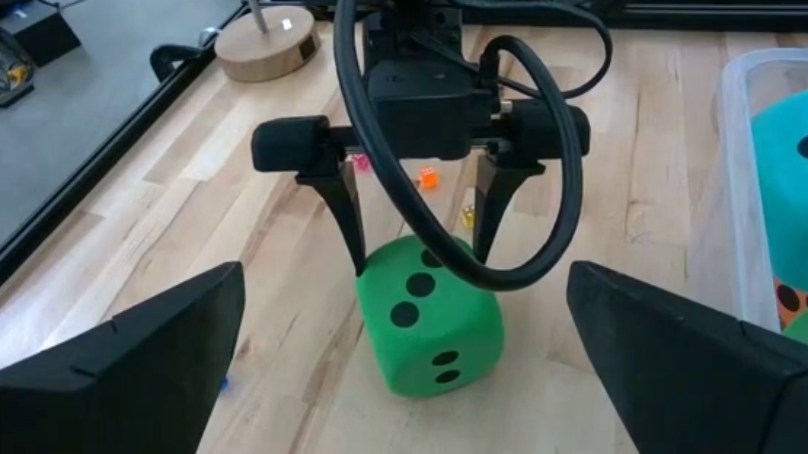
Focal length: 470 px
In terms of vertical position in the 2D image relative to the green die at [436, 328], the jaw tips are further up.
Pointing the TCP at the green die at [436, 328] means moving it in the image down.
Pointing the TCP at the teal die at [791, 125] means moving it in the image up.
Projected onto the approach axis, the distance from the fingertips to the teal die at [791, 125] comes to 125 mm.
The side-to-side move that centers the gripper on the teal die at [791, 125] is 192 mm to the right.
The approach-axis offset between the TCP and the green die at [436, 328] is 127 mm.
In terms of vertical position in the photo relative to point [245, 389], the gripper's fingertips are further up.
